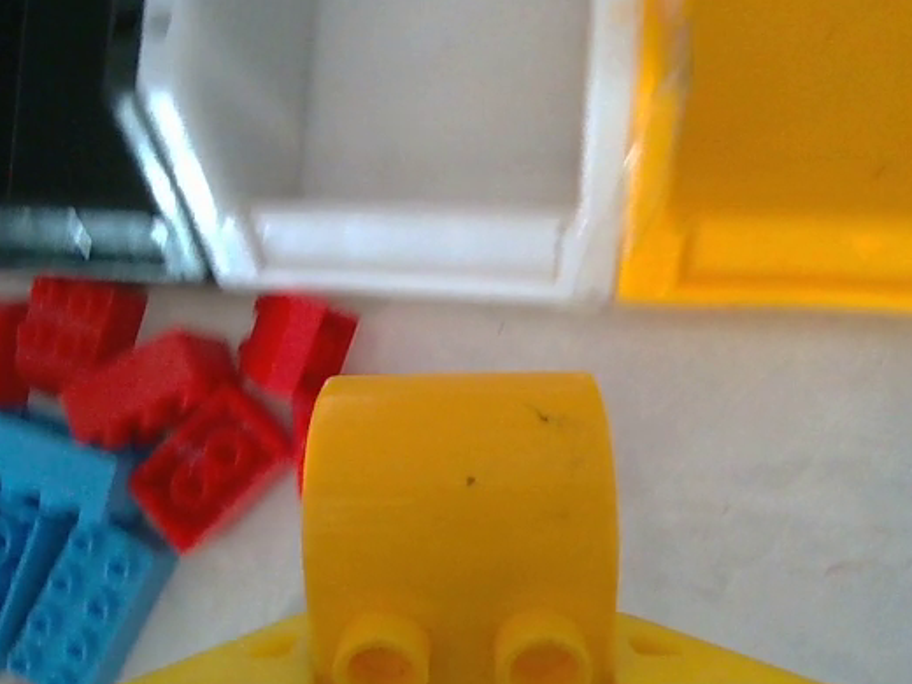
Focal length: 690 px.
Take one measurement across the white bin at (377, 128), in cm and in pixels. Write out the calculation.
Real size ≈ 11.9 cm
Opposite edges: (158, 134), (627, 134)
Size in pixels = 627 − 158 = 469 px
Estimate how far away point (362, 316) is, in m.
0.241
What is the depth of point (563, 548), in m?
0.070
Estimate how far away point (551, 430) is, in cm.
7.2
